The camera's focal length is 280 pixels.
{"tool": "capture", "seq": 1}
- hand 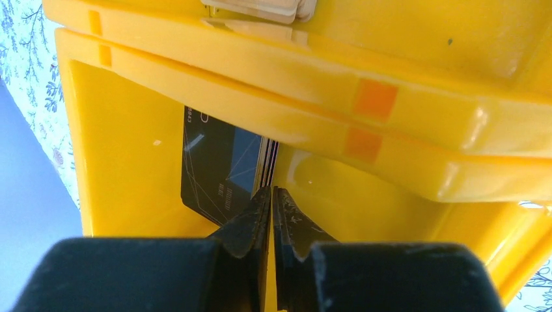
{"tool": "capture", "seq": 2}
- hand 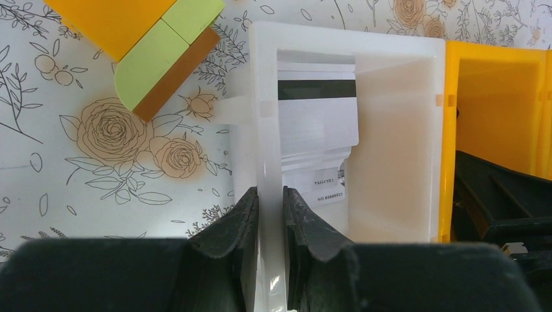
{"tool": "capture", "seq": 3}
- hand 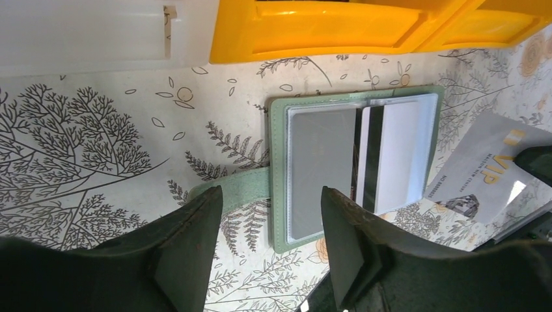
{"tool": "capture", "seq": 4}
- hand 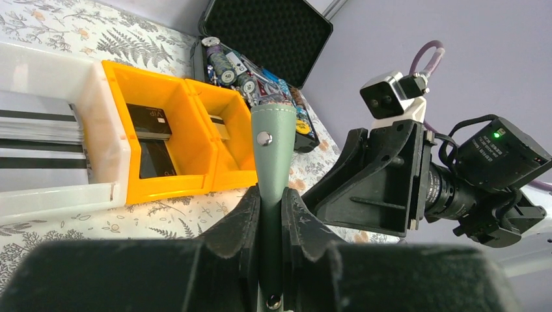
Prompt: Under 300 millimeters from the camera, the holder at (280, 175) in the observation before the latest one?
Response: Yes.

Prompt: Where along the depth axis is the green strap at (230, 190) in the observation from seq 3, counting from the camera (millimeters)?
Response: Its depth is about 167 millimeters.

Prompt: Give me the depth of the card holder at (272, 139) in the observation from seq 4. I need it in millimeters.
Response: Roughly 125 millimeters from the viewpoint.

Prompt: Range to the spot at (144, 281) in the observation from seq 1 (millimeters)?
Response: The spot at (144, 281) in the observation from seq 1 sits about 30 millimeters away.

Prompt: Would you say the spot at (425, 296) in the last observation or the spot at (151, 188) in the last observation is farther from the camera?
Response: That's the spot at (151, 188) in the last observation.

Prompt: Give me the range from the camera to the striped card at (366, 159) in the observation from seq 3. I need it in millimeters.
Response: Close to 202 millimeters.

